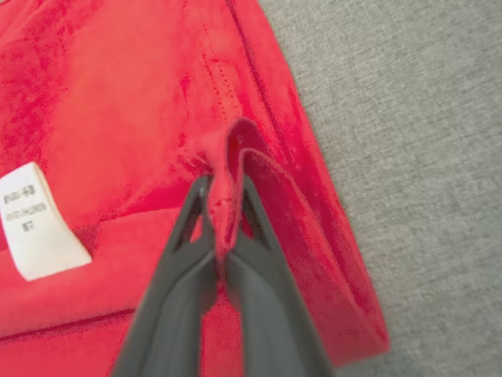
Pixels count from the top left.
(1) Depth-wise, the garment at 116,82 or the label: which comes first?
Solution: the label
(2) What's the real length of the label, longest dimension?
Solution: ~1.3 inches
